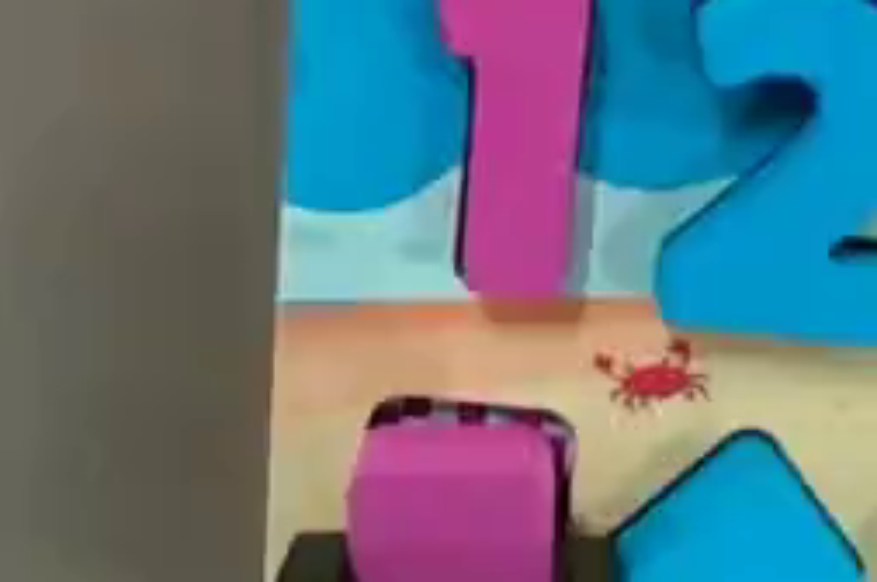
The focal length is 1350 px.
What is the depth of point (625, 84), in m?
0.14
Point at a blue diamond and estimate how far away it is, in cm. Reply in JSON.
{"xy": [729, 573], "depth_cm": 15.0}
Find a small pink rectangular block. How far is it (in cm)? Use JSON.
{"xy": [448, 528], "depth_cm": 14.2}
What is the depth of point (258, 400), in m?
0.16
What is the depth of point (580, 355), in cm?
14.9
